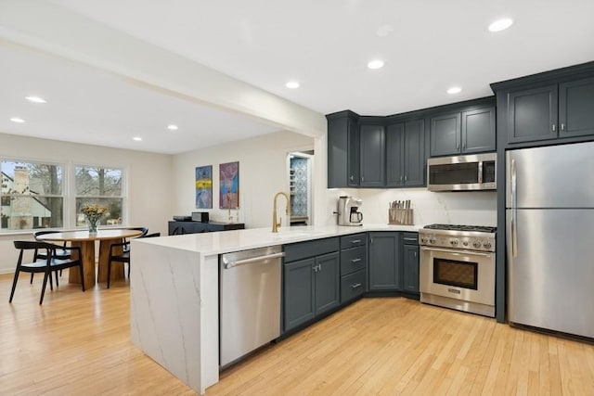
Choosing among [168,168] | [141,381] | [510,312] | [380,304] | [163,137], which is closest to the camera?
[141,381]

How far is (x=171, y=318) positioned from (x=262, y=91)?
236 centimetres

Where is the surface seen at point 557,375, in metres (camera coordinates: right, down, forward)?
(1.85, 1.26, 2.20)

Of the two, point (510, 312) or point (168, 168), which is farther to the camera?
point (168, 168)

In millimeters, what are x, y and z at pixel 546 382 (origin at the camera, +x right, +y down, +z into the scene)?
(1698, 1258, 2105)

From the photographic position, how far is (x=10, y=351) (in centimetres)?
252

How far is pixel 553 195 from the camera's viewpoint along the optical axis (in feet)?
9.21

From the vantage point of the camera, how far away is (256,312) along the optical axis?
7.93 ft

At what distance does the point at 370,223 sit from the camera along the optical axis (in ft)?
15.2

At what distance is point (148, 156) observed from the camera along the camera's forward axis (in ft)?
24.5

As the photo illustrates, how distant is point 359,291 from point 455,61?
2.64m

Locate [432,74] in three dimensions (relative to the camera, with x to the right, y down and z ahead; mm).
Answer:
(1297, -1185, 2967)

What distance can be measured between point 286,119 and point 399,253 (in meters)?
2.18

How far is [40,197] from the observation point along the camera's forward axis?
6.03m

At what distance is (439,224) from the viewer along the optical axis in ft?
13.2

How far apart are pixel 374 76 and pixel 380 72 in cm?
9

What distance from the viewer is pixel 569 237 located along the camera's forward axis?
8.99ft

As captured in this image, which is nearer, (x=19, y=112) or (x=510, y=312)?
(x=510, y=312)

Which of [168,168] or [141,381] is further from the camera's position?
[168,168]

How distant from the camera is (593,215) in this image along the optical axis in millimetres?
2654

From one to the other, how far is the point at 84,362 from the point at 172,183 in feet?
19.5

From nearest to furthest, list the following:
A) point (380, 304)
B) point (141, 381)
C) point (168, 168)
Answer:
1. point (141, 381)
2. point (380, 304)
3. point (168, 168)

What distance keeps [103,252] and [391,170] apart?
4.55m
